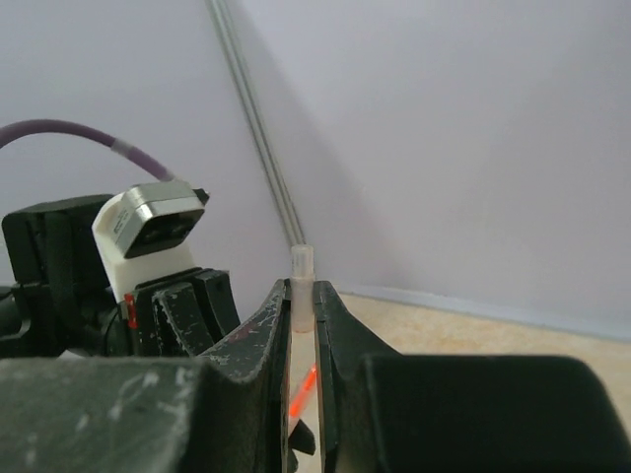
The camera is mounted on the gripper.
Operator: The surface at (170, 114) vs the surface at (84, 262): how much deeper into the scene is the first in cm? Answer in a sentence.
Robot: The surface at (170, 114) sits deeper in the scene than the surface at (84, 262), by 55.9 cm.
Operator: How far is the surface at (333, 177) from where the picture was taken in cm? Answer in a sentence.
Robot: The z-distance from the camera to the surface at (333, 177) is 88.1 cm.
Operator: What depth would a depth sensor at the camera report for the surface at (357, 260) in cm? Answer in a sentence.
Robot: The estimated depth of the surface at (357, 260) from the camera is 94.3 cm.
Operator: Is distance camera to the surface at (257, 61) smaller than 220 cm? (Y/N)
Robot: Y
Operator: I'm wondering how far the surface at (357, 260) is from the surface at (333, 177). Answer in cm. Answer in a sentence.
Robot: Going straight from the surface at (333, 177) to the surface at (357, 260) covers 21.0 cm.
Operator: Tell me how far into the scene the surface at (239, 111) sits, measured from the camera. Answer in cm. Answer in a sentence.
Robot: The z-distance from the camera to the surface at (239, 111) is 93.4 cm.
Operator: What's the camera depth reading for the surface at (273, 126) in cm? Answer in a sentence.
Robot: Looking through the camera, the surface at (273, 126) is about 95.0 cm away.
